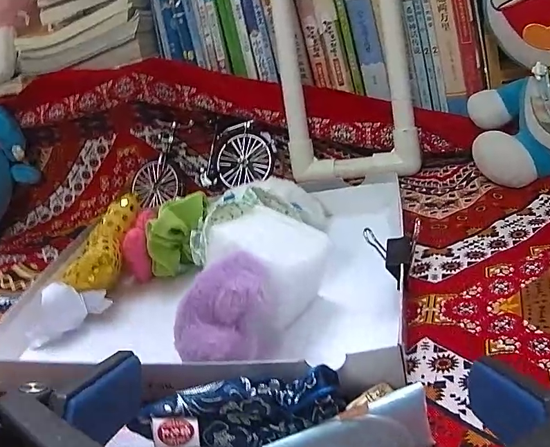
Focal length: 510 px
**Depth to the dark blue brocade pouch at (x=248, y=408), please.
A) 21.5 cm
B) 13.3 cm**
A

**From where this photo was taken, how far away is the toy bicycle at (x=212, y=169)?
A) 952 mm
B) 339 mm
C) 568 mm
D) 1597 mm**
C

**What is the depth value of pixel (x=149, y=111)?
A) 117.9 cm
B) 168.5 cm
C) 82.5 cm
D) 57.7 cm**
D

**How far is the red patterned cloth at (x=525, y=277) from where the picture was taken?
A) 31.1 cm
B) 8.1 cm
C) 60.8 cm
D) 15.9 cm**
A

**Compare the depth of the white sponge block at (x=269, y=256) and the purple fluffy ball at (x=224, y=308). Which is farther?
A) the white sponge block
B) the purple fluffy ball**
A

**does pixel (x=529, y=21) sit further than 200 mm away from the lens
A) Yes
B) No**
A

